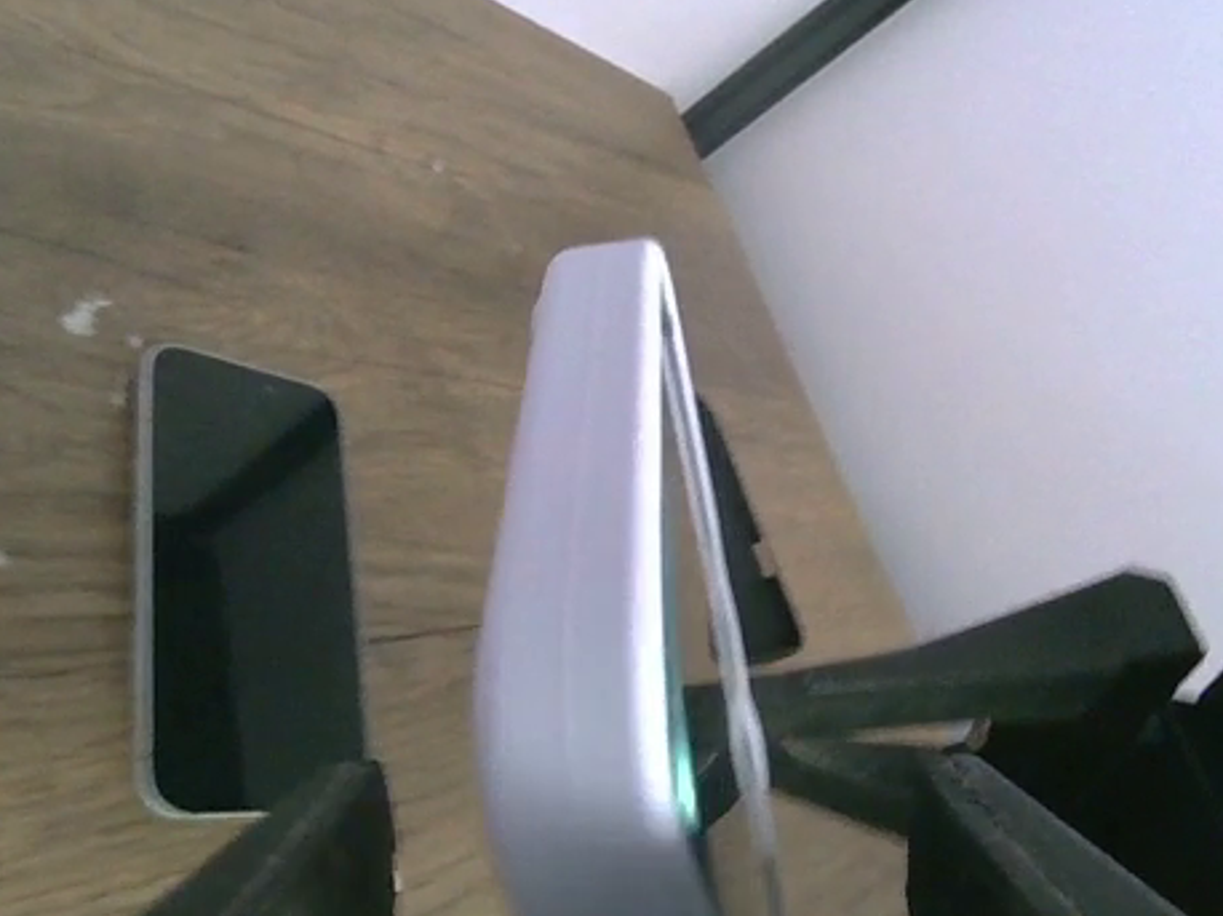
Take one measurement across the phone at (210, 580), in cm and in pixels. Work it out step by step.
Physical size ≈ 6.9 cm
Opposite edges: (134, 580), (351, 580)
Apparent size = 351 − 134 = 217 px
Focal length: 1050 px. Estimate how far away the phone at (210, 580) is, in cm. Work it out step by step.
Distance = focal length × physical size ÷ apparent size = 1050 × 6.9 ÷ 217 = 33.4 cm
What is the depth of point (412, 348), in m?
0.437
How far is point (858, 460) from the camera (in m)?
0.761
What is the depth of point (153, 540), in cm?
30.0
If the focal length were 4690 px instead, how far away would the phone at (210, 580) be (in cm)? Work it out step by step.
Distance = focal length × physical size ÷ apparent size = 4690 × 6.9 ÷ 217 = 149.1 cm
